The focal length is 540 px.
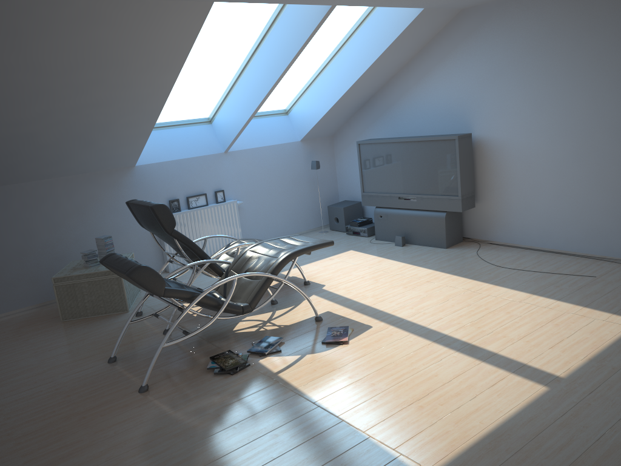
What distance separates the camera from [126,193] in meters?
7.05

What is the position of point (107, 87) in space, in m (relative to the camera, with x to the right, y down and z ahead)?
(-1.96, -1.40, 5.19)

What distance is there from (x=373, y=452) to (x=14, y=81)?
4.12m

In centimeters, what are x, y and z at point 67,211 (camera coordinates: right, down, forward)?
(-299, -27, 663)

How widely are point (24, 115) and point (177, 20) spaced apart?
5.76 ft

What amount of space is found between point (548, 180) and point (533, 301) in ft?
6.13

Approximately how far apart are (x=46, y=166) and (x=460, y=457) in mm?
5397

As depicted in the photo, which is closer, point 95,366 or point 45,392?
point 45,392

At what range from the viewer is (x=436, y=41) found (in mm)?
6983

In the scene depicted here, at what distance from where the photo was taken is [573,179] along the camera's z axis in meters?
5.96

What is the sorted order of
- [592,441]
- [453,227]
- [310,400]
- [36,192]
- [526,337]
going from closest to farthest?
[592,441]
[310,400]
[526,337]
[36,192]
[453,227]

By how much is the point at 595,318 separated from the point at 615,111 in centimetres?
231

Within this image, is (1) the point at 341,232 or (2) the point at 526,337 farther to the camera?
(1) the point at 341,232

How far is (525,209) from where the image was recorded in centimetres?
650

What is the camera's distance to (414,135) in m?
7.62

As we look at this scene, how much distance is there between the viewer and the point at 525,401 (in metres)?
3.39

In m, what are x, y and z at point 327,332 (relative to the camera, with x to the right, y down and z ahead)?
(0.15, 0.87, 4.73)

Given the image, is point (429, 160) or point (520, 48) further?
point (429, 160)

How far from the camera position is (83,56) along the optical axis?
15.2ft

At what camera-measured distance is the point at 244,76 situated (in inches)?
274

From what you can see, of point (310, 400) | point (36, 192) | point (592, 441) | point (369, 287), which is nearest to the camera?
point (592, 441)

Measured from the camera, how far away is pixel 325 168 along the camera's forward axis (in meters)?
9.01

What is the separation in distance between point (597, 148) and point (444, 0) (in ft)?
7.48
